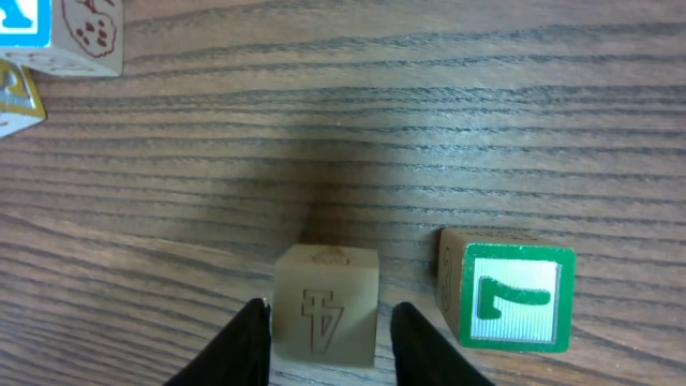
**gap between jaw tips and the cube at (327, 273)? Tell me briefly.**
The separation between the fingertips and the cube at (327, 273) measures 16 millimeters.

